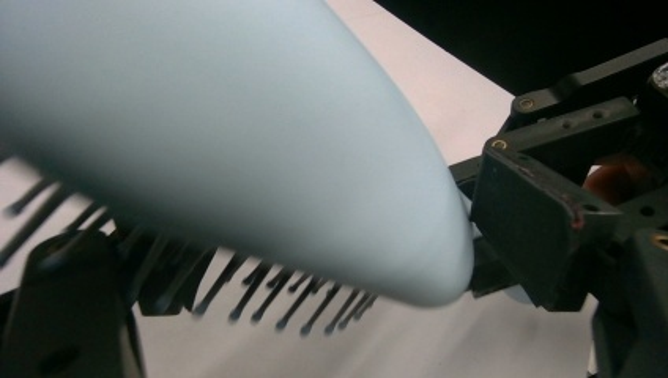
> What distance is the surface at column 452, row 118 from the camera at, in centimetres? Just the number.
33.8
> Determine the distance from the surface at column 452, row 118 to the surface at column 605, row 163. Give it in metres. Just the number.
0.214
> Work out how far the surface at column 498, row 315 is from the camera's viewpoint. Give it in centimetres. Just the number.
21.0
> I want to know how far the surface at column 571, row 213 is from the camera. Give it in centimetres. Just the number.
6.7
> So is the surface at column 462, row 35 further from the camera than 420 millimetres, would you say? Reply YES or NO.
YES
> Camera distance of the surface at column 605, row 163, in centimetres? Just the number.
13.3
